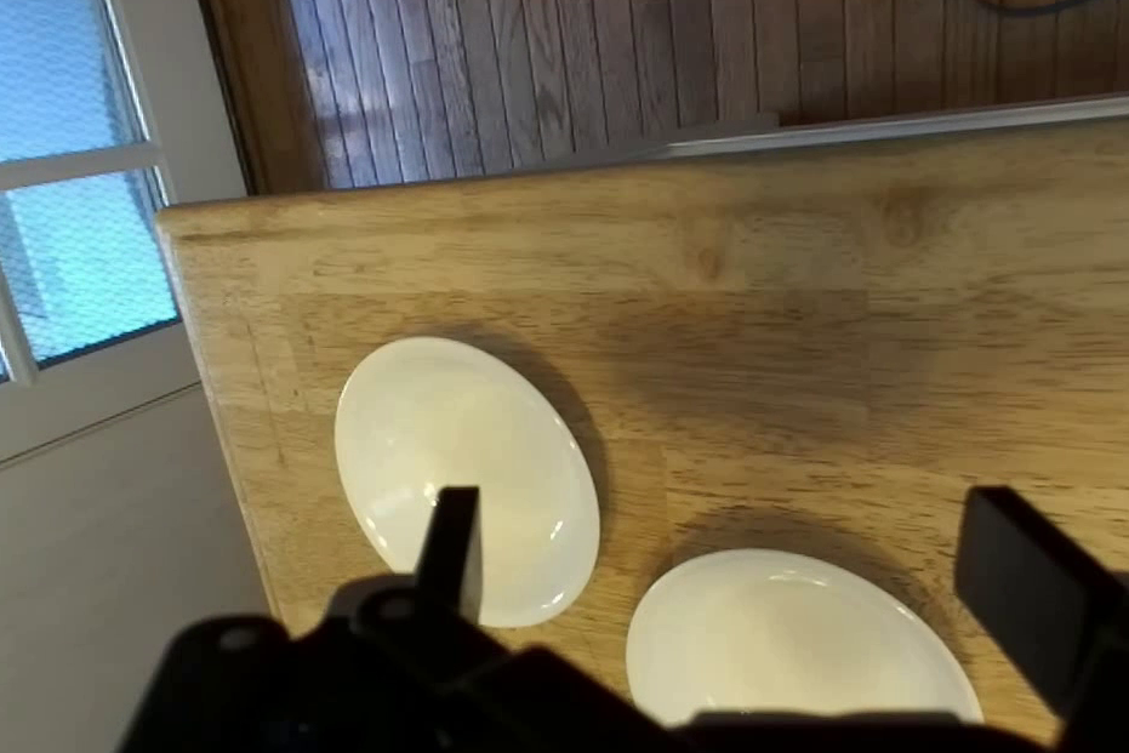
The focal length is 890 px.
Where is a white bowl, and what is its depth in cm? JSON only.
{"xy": [445, 421], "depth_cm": 39.6}
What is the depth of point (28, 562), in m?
1.340
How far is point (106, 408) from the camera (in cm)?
142.0
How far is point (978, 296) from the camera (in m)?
0.279
